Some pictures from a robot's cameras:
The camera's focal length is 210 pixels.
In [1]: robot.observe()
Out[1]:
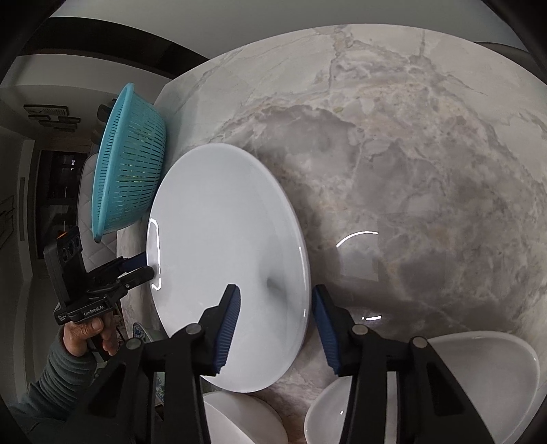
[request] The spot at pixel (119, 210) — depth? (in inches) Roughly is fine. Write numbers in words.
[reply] eight inches
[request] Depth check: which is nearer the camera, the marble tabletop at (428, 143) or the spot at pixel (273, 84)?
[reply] the marble tabletop at (428, 143)
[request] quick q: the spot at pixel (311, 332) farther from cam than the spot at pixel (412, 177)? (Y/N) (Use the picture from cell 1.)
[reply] Y
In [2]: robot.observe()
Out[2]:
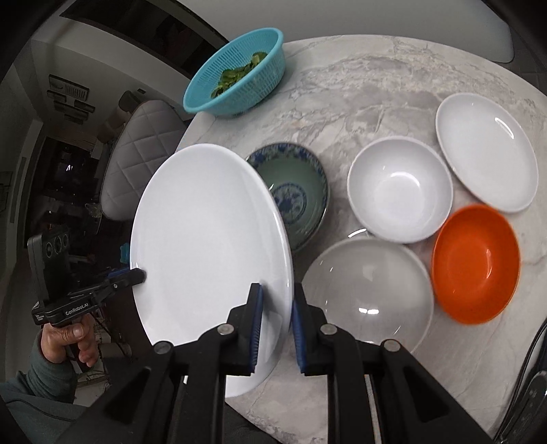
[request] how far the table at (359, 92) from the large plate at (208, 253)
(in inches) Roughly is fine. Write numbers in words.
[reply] twelve inches
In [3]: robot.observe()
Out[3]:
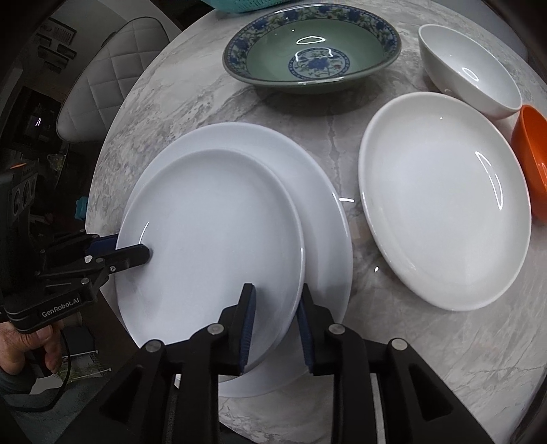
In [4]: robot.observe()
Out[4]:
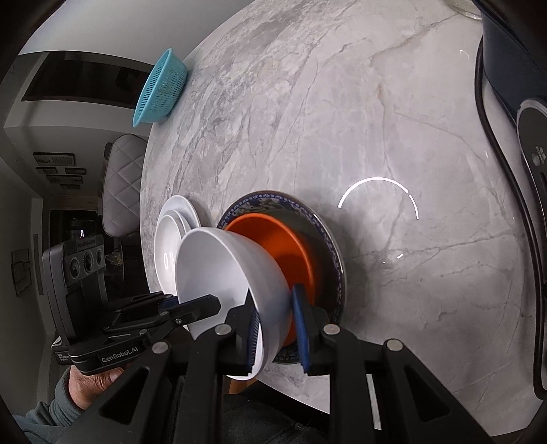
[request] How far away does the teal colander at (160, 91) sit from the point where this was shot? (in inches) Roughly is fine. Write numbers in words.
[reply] fourteen inches
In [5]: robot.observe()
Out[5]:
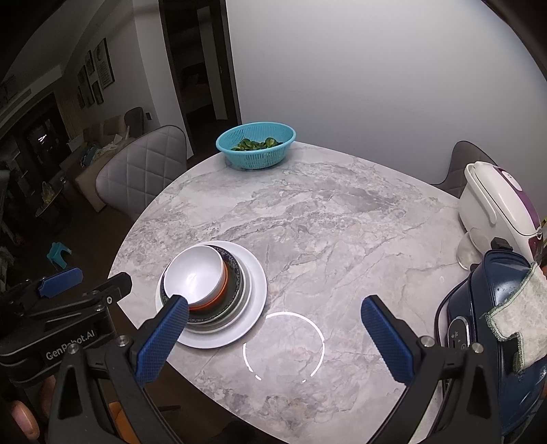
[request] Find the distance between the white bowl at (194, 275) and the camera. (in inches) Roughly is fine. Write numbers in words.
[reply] fourteen inches
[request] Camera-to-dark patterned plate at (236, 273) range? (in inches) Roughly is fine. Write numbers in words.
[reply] thirteen inches
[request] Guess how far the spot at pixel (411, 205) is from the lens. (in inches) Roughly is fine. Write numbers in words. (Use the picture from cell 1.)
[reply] four inches
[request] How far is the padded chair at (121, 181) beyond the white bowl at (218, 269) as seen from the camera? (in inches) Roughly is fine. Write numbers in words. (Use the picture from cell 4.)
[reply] twenty-two inches
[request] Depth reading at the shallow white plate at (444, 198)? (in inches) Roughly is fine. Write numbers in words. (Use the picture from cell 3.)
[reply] four inches
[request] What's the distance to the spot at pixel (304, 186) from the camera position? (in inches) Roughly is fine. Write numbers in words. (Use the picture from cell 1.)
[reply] five inches
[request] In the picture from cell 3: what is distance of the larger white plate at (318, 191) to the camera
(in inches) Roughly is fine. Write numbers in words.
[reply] five inches
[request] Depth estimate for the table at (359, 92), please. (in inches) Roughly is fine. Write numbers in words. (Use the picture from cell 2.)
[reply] ten inches
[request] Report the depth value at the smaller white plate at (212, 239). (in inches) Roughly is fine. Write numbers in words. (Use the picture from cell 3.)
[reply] six inches
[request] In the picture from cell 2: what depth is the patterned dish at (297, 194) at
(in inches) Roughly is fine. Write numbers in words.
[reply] eleven inches
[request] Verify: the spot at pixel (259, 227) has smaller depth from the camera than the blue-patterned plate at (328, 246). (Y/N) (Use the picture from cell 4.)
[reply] N
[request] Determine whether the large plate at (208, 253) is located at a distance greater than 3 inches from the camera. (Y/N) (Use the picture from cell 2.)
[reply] Y
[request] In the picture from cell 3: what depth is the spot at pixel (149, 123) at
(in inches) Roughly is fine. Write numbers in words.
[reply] nine inches
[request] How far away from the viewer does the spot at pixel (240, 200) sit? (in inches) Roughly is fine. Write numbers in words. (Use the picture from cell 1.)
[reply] five inches
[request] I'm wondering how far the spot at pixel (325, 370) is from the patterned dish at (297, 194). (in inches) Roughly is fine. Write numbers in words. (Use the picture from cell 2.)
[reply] nine inches
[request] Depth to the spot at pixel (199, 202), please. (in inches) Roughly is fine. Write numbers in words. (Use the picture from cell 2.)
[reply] seven inches
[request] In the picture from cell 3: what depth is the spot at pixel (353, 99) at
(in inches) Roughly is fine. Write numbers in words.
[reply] five inches
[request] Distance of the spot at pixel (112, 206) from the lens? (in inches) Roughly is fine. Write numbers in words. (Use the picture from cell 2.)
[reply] twenty-three inches
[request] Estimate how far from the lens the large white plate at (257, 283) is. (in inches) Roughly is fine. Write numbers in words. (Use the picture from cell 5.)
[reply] fourteen inches
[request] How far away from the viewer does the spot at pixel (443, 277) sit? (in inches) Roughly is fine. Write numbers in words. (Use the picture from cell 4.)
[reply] five inches
